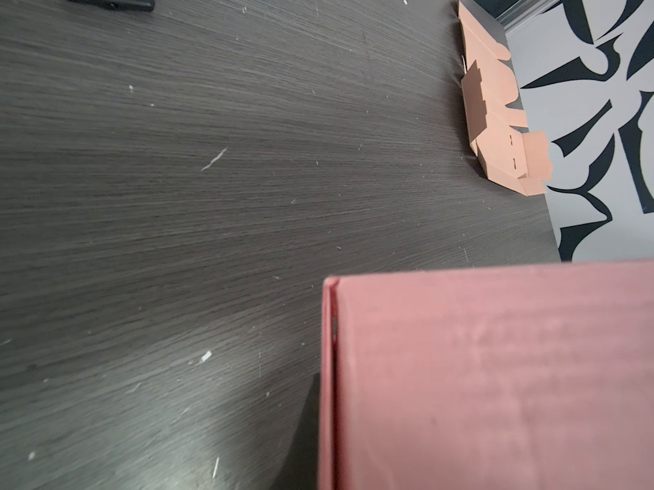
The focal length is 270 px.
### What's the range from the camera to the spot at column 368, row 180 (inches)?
Roughly 10.5 inches from the viewpoint.

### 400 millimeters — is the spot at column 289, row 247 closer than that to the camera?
Yes.

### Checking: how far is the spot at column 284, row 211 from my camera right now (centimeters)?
It's roughly 20.9 centimeters from the lens.

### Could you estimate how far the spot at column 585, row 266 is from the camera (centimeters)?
It's about 6.0 centimeters away.

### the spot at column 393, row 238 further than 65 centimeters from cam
No.

